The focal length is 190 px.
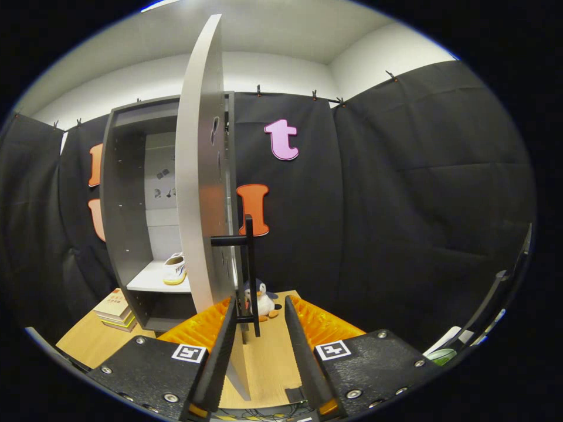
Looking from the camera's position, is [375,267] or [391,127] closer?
[391,127]

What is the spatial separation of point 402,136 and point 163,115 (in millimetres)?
979

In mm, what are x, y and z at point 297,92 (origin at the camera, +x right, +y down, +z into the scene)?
(138, -957, 1116)

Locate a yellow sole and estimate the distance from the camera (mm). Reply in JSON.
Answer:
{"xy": [174, 269], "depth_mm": 481}

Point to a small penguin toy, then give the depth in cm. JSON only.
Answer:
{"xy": [265, 303], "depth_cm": 73.0}

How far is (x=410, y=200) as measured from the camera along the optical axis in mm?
751

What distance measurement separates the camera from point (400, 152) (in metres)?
0.764

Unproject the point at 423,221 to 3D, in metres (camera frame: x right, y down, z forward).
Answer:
(0.643, 0.045, 0.688)

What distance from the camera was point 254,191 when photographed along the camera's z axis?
1.032 metres

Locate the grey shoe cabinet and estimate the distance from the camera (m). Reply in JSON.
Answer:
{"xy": [125, 193], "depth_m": 0.484}

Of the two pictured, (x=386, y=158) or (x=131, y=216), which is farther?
(x=386, y=158)

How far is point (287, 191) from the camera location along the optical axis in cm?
106.6

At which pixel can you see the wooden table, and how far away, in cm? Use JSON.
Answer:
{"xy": [269, 357], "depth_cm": 46.1}

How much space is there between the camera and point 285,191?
106.4 centimetres

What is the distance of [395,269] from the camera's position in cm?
81.1

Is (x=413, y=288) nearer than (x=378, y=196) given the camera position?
Yes

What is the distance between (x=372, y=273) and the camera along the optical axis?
3.092 ft

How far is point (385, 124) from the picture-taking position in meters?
0.802

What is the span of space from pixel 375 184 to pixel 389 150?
222 millimetres

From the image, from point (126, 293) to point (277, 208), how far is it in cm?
85.6

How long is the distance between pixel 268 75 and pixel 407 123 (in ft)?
3.327
